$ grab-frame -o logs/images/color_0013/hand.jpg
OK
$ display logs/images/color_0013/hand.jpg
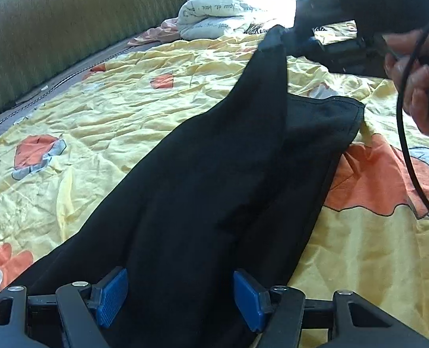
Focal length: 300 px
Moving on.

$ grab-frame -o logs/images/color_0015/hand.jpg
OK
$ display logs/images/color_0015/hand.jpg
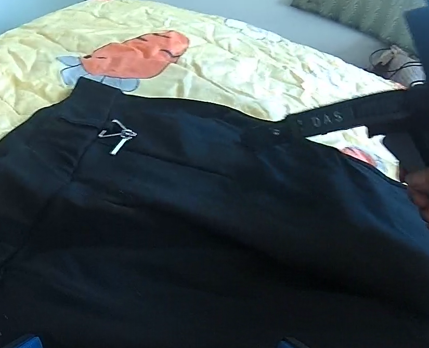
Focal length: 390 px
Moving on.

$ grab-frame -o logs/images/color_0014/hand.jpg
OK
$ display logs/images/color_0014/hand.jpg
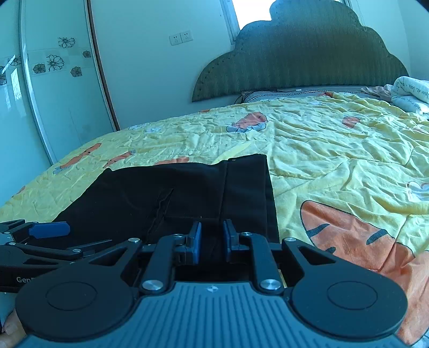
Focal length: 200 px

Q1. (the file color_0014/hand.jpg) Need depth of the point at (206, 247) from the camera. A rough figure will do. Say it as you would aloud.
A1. thirteen centimetres

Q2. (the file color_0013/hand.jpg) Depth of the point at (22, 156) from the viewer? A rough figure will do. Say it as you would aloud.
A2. forty-two centimetres

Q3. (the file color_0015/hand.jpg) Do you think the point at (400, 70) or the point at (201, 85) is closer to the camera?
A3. the point at (201, 85)

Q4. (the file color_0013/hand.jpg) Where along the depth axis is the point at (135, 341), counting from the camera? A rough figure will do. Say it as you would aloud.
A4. thirteen centimetres

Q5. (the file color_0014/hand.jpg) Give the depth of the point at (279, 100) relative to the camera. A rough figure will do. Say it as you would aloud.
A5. sixty-nine centimetres

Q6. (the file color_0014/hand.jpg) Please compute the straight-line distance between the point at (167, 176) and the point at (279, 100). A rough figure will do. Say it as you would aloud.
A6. sixty-two centimetres

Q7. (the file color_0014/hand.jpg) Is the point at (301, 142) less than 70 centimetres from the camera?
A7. yes

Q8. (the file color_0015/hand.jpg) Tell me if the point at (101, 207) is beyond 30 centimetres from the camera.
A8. no

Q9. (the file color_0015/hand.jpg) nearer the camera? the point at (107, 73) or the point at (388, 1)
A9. the point at (107, 73)

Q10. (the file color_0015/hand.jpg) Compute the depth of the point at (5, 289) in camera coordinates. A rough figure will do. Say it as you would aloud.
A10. fifteen centimetres

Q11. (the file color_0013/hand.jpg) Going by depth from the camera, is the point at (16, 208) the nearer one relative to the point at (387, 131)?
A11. no

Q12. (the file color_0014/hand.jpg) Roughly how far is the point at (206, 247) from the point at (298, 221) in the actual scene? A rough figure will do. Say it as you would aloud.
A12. nine centimetres

